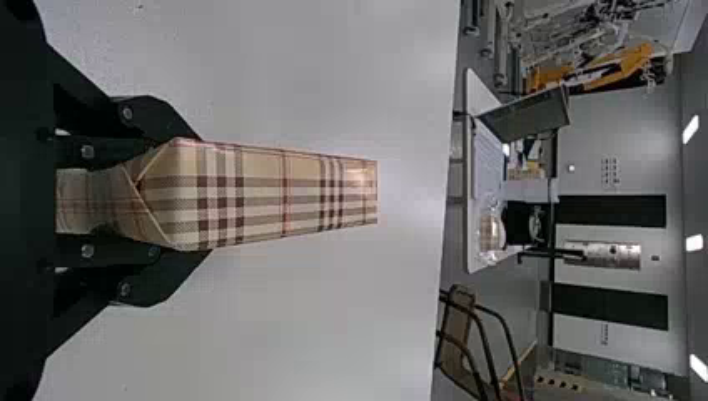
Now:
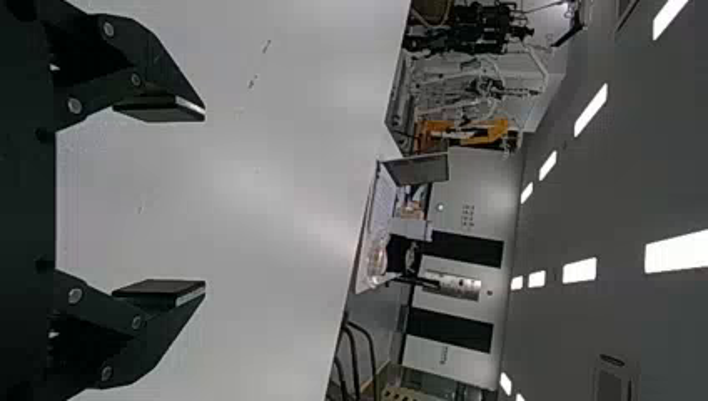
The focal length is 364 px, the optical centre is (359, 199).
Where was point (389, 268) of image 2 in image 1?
[510, 240]
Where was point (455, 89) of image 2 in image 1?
[566, 25]
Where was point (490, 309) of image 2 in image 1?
[659, 278]
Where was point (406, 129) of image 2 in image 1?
[513, 87]
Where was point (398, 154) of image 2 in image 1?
[496, 104]
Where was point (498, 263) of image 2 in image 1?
[662, 222]
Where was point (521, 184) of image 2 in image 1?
[681, 122]
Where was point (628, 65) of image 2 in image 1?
out of view
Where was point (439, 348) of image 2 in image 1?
[598, 326]
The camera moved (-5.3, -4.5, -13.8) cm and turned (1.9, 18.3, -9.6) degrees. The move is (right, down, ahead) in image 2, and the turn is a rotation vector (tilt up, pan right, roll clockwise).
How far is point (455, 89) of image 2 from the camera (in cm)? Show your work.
Match in image 1: (566, 25)
Lens distortion: small
Corrected for the turn = (566, 25) rotated by (-1.9, -18.3, 9.6) degrees = (451, 83)
Disparity in y = 83 - 89 = -6 px, too small to triangulate
Estimated depth ≈ 493.7 cm
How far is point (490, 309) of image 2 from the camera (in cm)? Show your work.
Match in image 1: (659, 278)
Lens distortion: small
Corrected for the turn = (659, 278) rotated by (-1.9, -18.3, 9.6) degrees = (488, 309)
Disparity in x = 488 - 490 = -2 px, too small to triangulate
Estimated depth ≈ 652.7 cm
